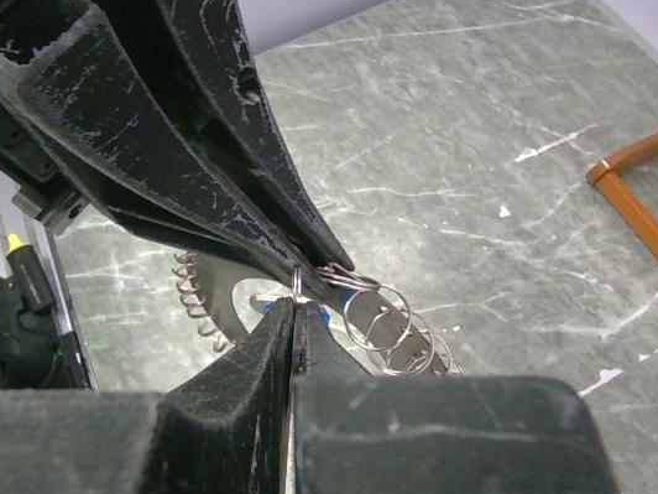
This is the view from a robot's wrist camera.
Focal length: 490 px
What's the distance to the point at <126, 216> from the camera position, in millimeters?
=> 161 mm
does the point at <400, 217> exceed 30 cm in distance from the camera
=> yep
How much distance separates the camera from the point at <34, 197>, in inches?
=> 5.9 in
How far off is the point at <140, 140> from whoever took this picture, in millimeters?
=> 106 mm
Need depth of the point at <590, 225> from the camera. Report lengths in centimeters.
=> 49.4 cm
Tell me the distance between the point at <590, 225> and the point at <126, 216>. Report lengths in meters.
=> 0.470 m
